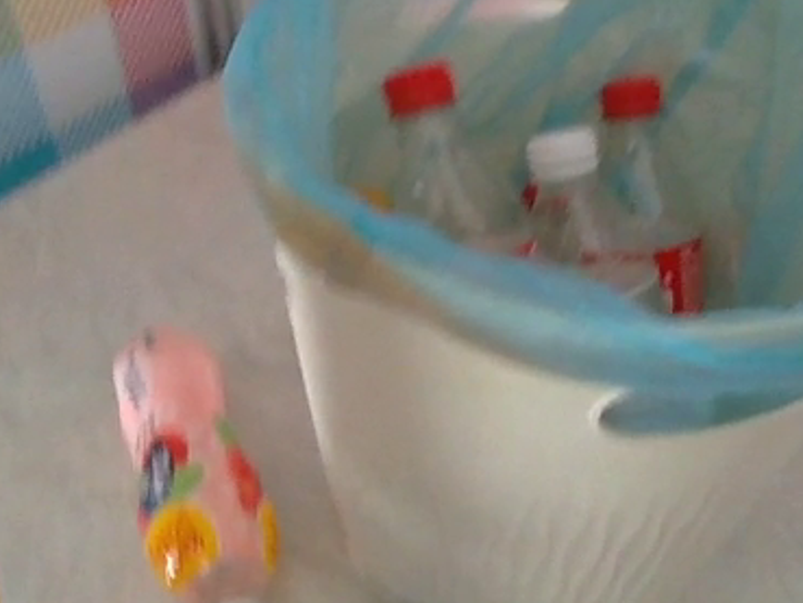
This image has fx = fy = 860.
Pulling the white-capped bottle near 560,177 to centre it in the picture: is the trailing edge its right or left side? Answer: Right.
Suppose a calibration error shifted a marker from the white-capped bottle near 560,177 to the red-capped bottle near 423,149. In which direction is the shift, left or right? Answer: Left.
